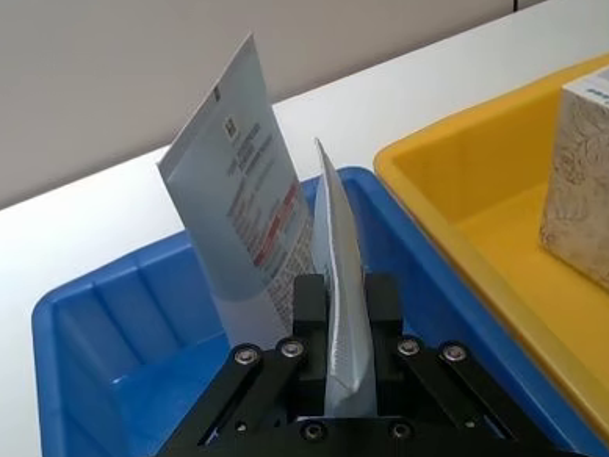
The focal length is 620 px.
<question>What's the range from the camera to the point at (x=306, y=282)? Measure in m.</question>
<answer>about 0.17 meters</answer>
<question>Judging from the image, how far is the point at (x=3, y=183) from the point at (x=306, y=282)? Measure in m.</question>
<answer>about 0.38 meters</answer>
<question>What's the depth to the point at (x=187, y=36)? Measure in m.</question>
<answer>about 0.46 meters</answer>
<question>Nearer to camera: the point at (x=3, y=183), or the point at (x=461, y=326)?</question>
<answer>the point at (x=461, y=326)</answer>
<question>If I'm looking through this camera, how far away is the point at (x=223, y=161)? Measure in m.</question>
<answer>about 0.19 meters</answer>
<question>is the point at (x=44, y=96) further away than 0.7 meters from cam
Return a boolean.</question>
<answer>false</answer>
